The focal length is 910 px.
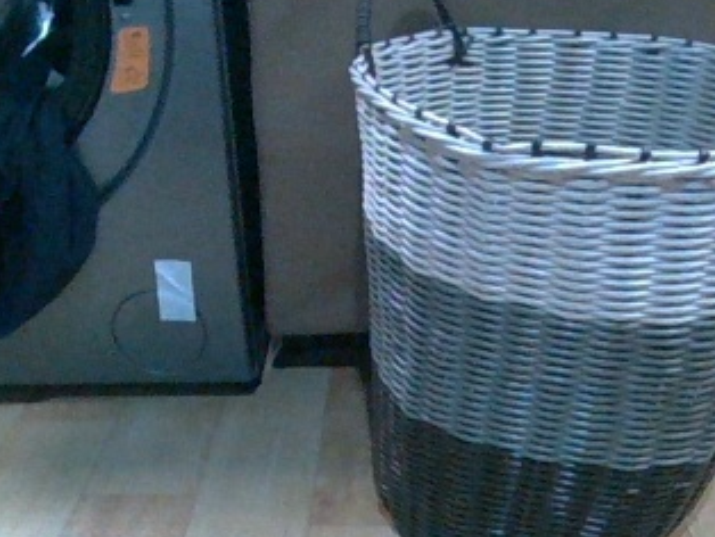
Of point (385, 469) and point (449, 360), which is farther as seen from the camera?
point (385, 469)

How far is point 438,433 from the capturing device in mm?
767

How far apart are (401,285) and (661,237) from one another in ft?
0.68

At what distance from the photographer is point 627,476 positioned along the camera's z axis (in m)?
0.73

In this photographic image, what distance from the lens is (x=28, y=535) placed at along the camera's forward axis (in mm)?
888

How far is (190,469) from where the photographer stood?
3.237 ft

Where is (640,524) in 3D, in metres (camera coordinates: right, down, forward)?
(0.246, 0.222, 0.764)

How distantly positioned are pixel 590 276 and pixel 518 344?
0.08 metres

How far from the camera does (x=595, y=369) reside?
689 mm

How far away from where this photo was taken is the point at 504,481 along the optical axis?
2.467 feet

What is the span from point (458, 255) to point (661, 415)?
8.12 inches

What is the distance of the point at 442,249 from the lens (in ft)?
2.29

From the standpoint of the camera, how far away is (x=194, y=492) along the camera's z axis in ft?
3.11

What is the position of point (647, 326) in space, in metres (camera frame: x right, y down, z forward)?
(0.213, 0.043, 0.666)

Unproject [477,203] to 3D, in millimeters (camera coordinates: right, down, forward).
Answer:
(86, -45, 662)

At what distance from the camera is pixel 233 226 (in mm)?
996

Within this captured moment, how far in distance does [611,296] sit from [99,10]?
1.877 feet

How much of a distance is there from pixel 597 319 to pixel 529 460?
0.14 metres

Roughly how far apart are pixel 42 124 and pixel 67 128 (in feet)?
0.08
